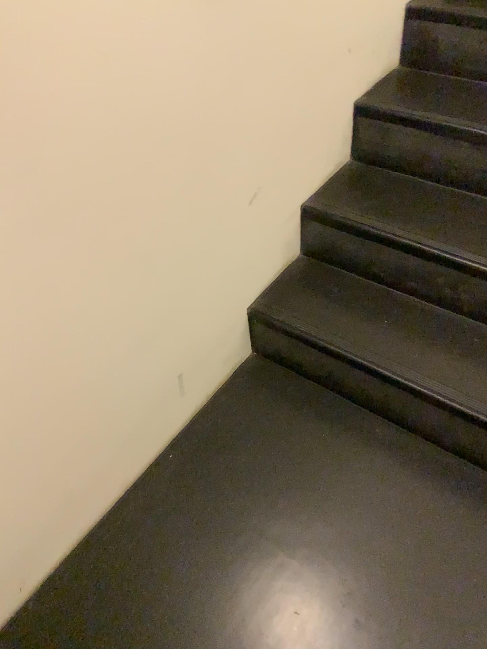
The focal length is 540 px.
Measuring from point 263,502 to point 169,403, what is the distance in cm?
32

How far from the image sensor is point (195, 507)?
126cm

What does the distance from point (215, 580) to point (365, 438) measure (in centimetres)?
49

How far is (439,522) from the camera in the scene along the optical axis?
46.4 inches

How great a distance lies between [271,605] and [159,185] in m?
0.86

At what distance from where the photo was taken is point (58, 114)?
75 cm

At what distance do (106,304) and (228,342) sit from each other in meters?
0.51

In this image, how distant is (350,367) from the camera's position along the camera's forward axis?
4.37 ft

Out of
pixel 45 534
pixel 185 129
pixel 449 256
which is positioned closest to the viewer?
pixel 185 129

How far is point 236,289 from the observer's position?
137 centimetres

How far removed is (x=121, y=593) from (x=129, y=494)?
0.22 m

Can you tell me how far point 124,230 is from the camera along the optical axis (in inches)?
37.4

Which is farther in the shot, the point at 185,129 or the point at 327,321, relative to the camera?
the point at 327,321

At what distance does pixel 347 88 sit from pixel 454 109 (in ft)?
0.98

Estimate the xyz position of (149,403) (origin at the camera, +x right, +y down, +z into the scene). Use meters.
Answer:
(-0.21, 0.20, 1.24)

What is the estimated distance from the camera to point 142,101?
2.83 ft

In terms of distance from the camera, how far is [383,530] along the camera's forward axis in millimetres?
1177

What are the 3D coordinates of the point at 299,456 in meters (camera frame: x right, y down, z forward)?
(0.14, 0.34, 1.32)

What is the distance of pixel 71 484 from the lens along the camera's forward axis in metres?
1.11

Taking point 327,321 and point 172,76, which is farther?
point 327,321

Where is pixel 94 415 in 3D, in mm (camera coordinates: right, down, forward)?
(-301, 199, 1088)

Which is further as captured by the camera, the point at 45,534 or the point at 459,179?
the point at 459,179

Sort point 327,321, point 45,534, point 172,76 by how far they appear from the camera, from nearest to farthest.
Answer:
1. point 172,76
2. point 45,534
3. point 327,321
